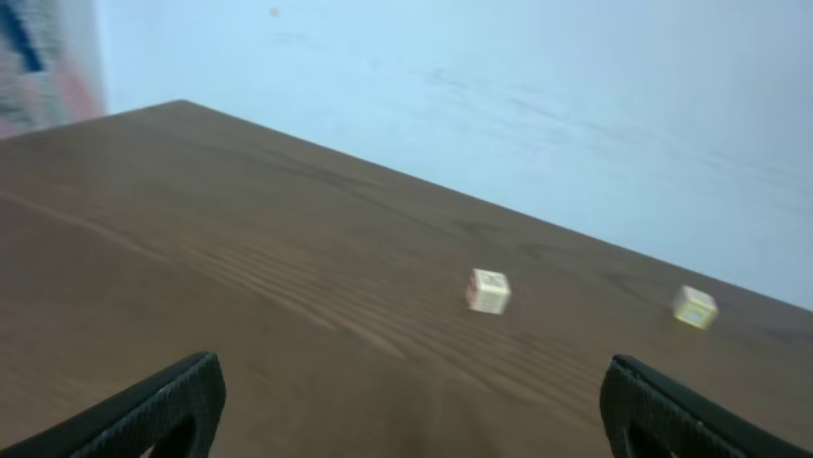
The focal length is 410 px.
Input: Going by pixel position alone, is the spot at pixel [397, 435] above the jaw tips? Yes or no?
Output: No
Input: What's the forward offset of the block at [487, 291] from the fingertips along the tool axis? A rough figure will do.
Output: 10 in
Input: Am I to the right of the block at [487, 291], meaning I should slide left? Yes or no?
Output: No
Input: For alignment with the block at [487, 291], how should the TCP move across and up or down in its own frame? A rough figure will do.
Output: 3 in right; 6 in down
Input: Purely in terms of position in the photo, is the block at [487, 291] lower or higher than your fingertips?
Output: Higher
